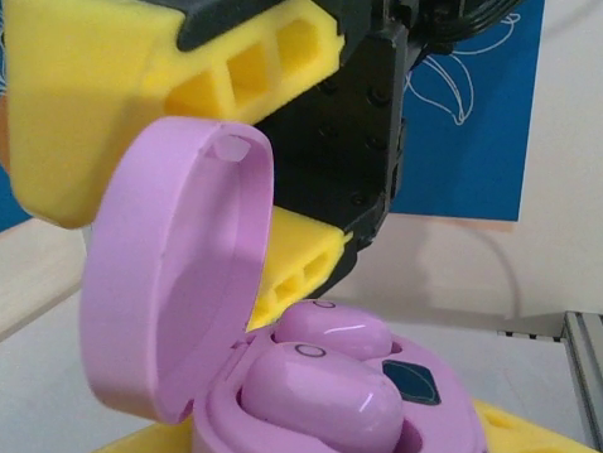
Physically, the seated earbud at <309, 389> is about 0.023 meters in length.
